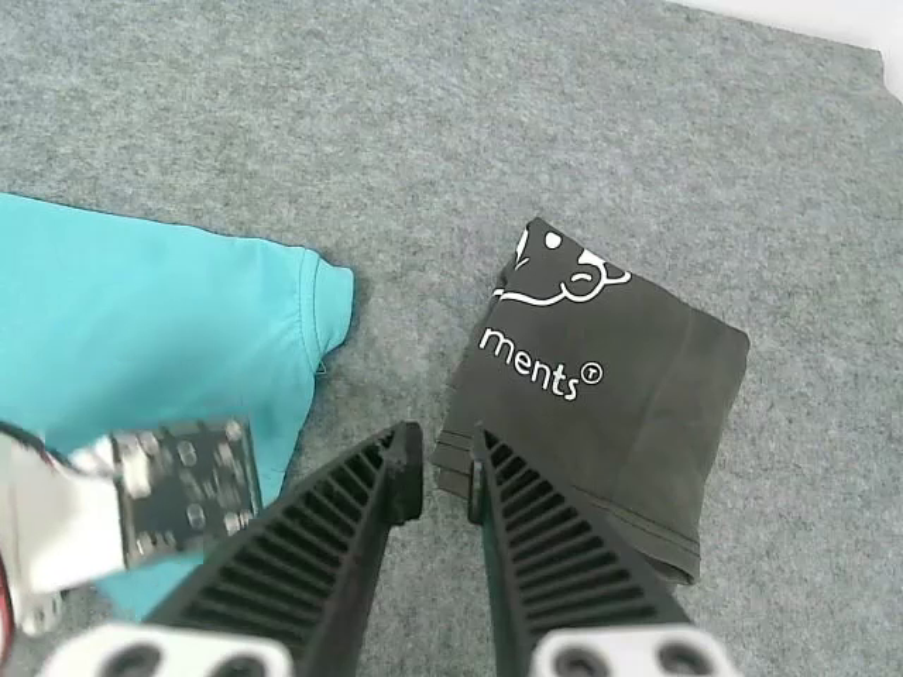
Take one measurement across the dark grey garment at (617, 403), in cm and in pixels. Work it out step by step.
True size ≈ 15.0 cm
Endpoints: (471, 345), (717, 444)
Size in pixels = √((717 − 471)² + (444 − 345)²) = 265 px
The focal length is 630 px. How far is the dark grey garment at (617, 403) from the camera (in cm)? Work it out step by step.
Distance = focal length × true size ÷ size in pixels = 630 × 15.0 ÷ 265 = 35.7 cm
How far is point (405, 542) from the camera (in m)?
0.324
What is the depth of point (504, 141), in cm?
42.0
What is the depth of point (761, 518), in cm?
37.7
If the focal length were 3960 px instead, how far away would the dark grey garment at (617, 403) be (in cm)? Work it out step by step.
Distance = focal length × true size ÷ size in pixels = 3960 × 15.0 ÷ 265 = 224.2 cm
